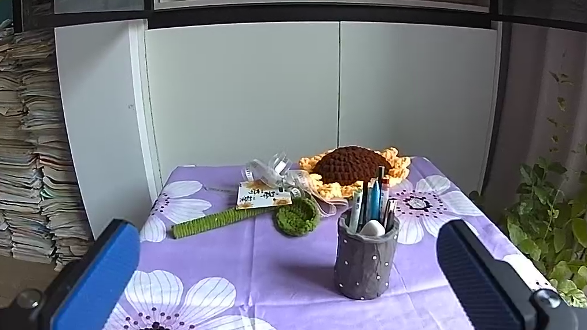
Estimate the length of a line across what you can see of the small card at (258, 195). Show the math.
Real span ≈ 9.3 cm
Opposite edges: (238, 195), (291, 195)
Span in pixels = 291 - 238 = 53 px
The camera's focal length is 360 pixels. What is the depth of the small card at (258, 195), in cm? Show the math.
Depth = focal length × real span / span in pixels = 360 × 9.3 / 53 = 63.2 cm
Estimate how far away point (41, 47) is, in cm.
84.2
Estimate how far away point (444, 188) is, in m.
0.656
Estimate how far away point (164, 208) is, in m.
0.601
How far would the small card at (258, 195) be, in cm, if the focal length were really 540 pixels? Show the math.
Depth = focal length × real span / span in pixels = 540 × 9.3 / 53 = 94.8 cm
